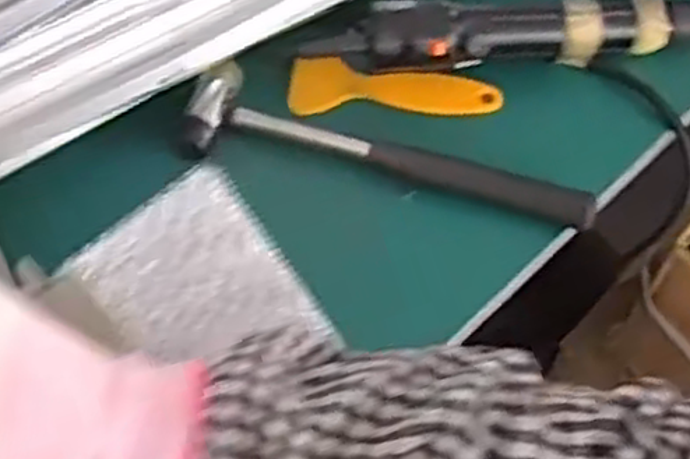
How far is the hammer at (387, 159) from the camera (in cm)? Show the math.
Edges: (184, 117), (593, 196)
Physical size parallel to the image plane ≈ 24.7 cm
Size in the image = sqrt((593 - 184)^2 + (196 - 117)^2) = 417 px
Focal length ≈ 980 px
Distance from the camera = focal length * physical size / size in the image = 980 * 24.7 / 417 = 58.0 cm
